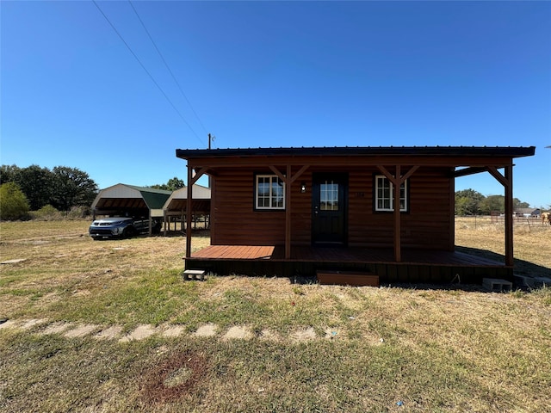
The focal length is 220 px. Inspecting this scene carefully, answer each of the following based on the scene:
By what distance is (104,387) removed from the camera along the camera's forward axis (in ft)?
5.98

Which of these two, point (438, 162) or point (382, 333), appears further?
point (438, 162)

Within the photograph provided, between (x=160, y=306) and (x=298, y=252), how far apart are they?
323cm

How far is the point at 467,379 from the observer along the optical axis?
75.5 inches

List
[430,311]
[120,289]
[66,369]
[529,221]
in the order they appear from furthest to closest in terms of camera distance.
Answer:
[529,221] > [120,289] > [430,311] > [66,369]

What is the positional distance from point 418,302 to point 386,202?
3.33m

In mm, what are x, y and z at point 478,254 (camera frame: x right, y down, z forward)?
(6553, 1544, 7180)

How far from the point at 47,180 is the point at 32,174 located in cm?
172

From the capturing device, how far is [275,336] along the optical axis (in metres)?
2.57

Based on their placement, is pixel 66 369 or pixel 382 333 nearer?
pixel 66 369

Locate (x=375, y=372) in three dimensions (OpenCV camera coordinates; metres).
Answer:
(0.90, 1.50, 2.00)

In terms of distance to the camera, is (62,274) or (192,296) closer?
(192,296)

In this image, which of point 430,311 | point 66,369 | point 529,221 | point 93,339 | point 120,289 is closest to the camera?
point 66,369

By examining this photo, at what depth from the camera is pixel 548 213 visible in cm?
1744

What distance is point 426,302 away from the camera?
3611mm

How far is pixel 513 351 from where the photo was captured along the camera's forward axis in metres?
2.31

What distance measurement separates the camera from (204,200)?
40.9ft

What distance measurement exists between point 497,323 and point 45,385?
16.2 ft

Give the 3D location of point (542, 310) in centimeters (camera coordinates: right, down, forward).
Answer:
(403, 156, 335)

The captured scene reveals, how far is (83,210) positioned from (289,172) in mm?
25311

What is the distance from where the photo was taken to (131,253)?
288 inches

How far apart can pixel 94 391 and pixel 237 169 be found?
5.47m

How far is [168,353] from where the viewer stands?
2.28m
